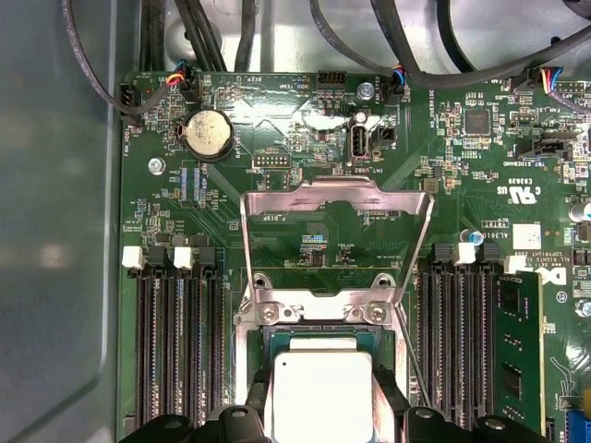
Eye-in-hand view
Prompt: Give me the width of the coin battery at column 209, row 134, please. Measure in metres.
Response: A gripper closing on the coin battery at column 209, row 134 needs an opening of about 0.022 m.

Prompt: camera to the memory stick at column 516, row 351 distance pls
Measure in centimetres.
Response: In this image, the depth of the memory stick at column 516, row 351 is roughly 14.4 cm.

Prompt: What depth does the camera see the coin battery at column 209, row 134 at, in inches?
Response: The coin battery at column 209, row 134 is at a depth of 6.3 in.

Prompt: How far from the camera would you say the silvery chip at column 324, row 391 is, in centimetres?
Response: The silvery chip at column 324, row 391 lies at roughly 14.4 cm from the camera.

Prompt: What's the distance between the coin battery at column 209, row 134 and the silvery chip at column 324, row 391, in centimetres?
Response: As the crow flies, the coin battery at column 209, row 134 to the silvery chip at column 324, row 391 is 11.8 cm.

